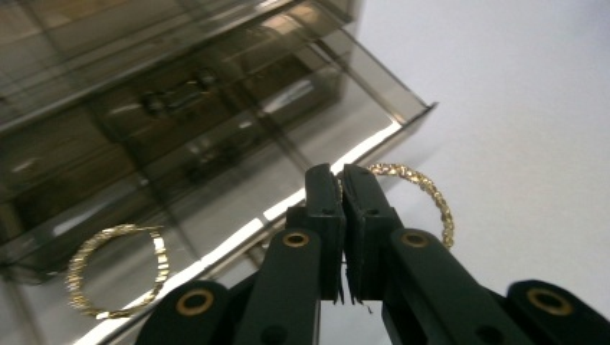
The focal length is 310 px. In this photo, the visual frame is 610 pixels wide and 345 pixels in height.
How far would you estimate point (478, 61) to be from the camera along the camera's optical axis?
283mm

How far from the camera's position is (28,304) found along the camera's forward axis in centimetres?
17.3

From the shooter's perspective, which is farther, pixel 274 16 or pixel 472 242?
pixel 472 242

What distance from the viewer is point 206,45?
0.136 metres

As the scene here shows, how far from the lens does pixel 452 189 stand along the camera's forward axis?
0.725 ft

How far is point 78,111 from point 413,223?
19.1 cm

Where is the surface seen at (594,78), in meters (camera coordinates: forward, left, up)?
(0.279, -0.260, 0.085)

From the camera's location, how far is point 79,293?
0.474ft

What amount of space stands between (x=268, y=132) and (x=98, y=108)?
12.1cm

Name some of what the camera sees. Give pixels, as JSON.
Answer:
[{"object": "gold twisted bangle", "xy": [425, 197]}]

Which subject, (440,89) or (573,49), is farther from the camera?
(573,49)

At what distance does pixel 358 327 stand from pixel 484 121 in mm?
188

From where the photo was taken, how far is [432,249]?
0.068 meters

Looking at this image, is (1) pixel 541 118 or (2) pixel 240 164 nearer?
(2) pixel 240 164

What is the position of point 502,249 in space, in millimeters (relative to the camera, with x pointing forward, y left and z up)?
(202, -129, -50)

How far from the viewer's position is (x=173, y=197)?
209 millimetres

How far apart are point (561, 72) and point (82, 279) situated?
407 mm

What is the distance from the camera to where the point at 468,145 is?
239 mm
